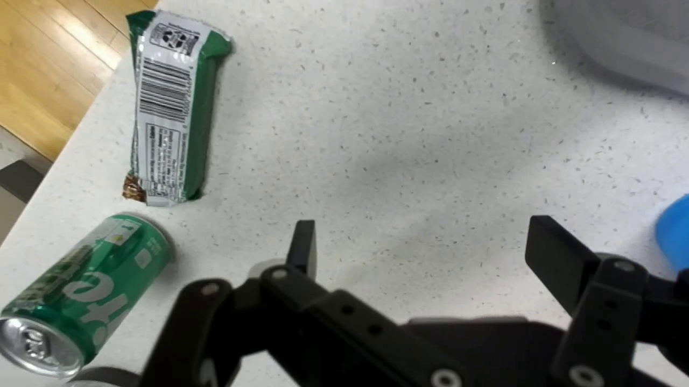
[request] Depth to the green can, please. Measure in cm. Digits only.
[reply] 23.7
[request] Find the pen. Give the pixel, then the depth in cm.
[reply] Can't see any pen.
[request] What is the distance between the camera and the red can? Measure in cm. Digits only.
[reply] Not in the image.
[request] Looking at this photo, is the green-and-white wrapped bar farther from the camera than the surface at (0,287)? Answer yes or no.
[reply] No.
